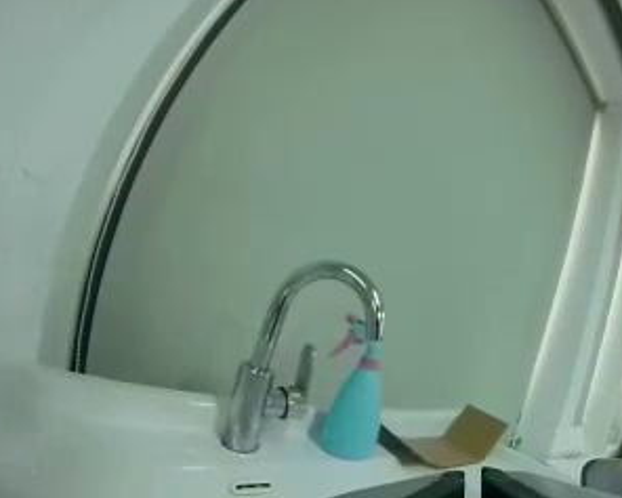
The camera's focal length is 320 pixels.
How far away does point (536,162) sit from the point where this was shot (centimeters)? 105.9 cm.
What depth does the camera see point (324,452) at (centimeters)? 41.6 cm.
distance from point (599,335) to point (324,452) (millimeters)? 2239 mm.
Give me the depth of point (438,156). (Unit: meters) 0.846 m.
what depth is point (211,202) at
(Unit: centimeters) 63.4 cm.
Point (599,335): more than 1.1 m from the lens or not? Yep.
